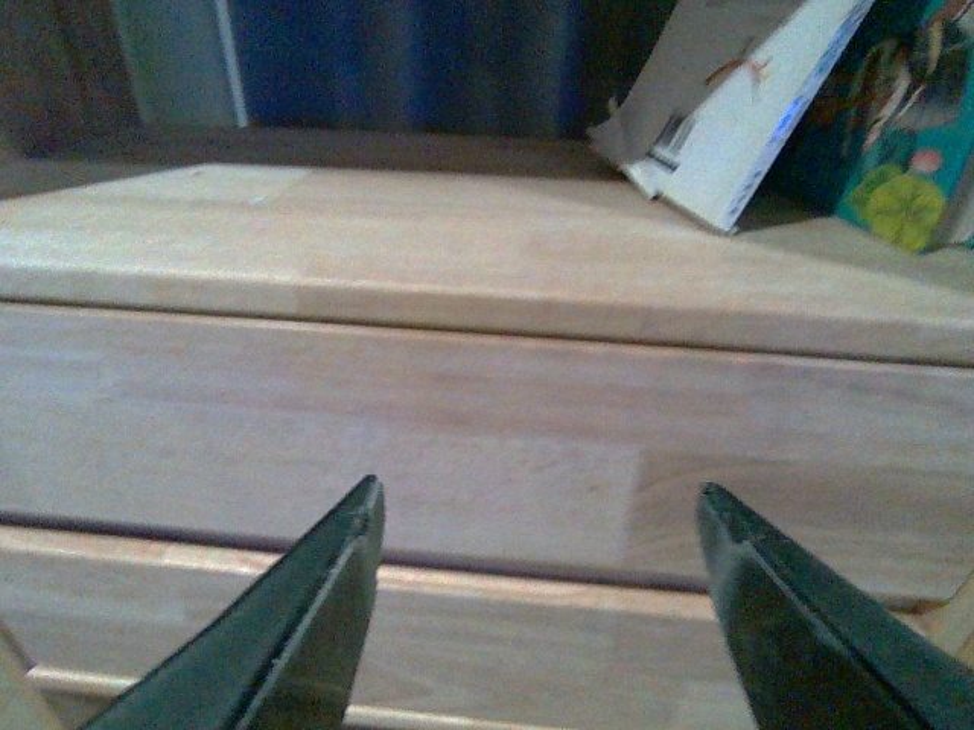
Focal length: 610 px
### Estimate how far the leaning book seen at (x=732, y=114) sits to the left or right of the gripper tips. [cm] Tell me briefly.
From here, 11.4 centimeters right.

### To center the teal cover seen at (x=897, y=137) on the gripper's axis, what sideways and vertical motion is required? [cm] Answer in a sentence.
Shift 18.4 centimeters right and 2.4 centimeters up.

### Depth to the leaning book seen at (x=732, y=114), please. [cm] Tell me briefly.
Maybe 30.0 centimeters.

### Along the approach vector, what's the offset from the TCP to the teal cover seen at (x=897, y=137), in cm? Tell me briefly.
Approx. 22.1 centimeters.

